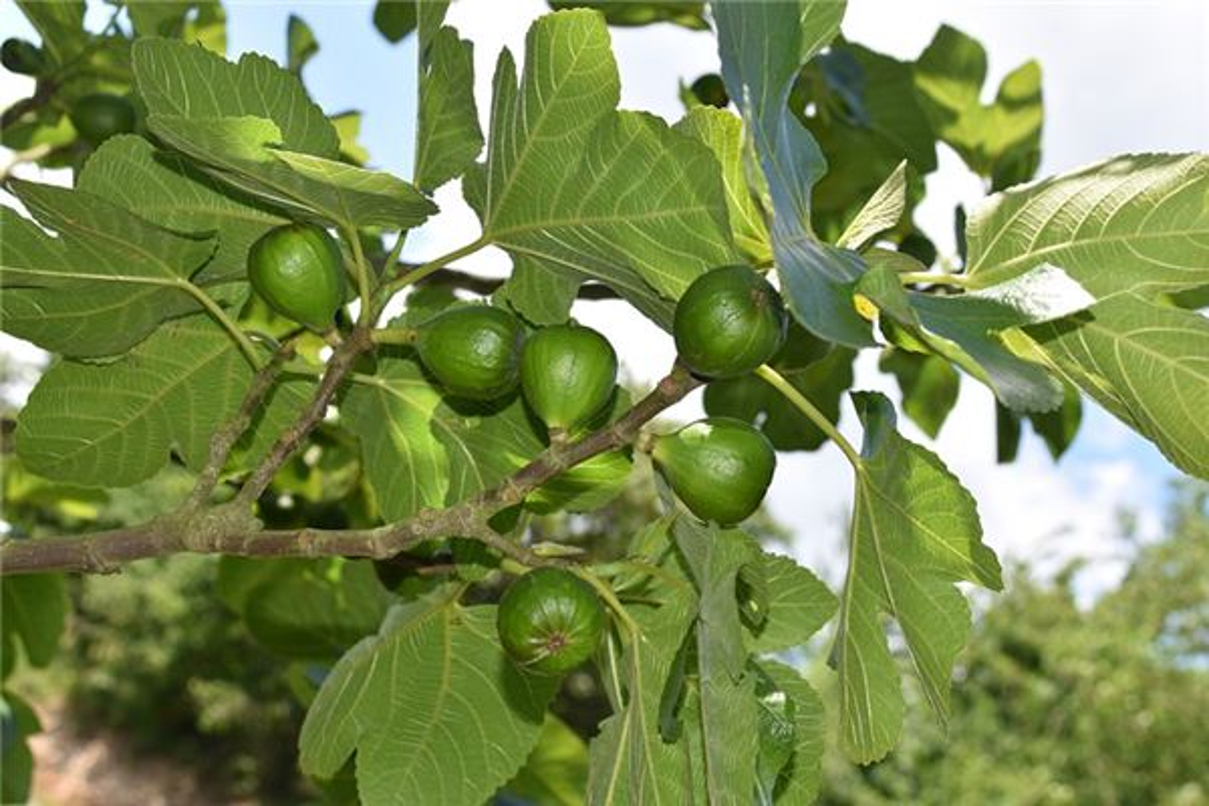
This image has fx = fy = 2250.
Operator: How wide is the unripe fig at pixel x=716, y=468, so I know how far to open the claw? Use a full sentence.
Robot: The breadth of the unripe fig at pixel x=716, y=468 is about 3.5 cm.
Operator: Give your best guess for how wide the green foliage at pixel x=903, y=579 is. Use a full sentence.
Robot: The real-world width of the green foliage at pixel x=903, y=579 is close to 5.2 cm.
Operator: How far is the unripe fig at pixel x=716, y=468 away from the fig fruit cluster at pixel x=522, y=363? Use a full sentence.
Robot: The estimated distance from the fig fruit cluster at pixel x=522, y=363 to the unripe fig at pixel x=716, y=468 is 7.6 cm.
Operator: Actual length of the fig fruit cluster at pixel x=522, y=363, please. Use a full sentence.
Robot: Judging from the image, the fig fruit cluster at pixel x=522, y=363 is about 6.9 cm long.
